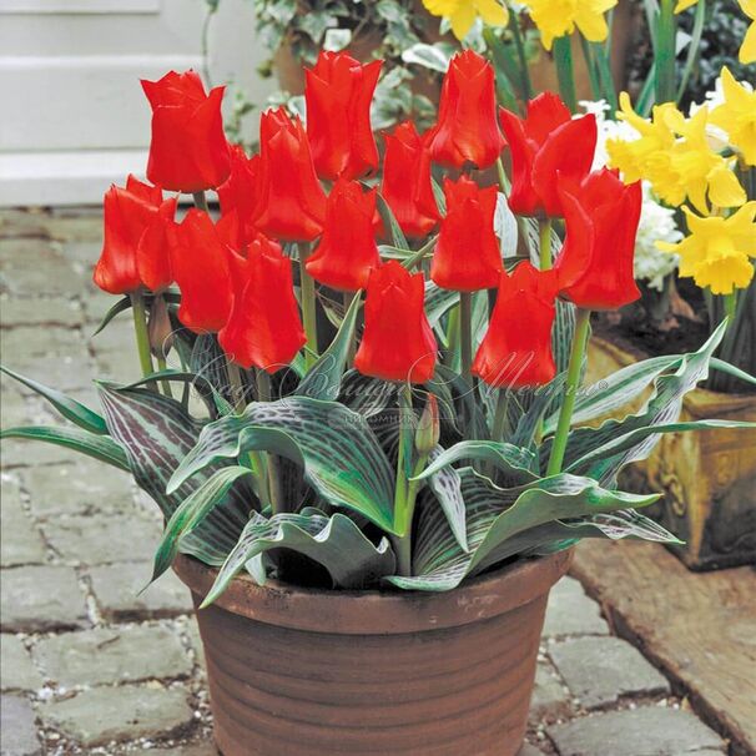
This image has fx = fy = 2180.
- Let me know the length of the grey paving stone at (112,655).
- 0.12 m
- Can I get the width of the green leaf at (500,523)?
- 0.05 m
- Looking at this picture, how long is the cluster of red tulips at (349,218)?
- 0.31 m
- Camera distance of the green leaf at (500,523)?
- 1.28 m
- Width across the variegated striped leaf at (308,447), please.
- 0.05 m
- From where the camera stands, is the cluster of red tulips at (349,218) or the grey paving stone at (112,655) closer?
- the cluster of red tulips
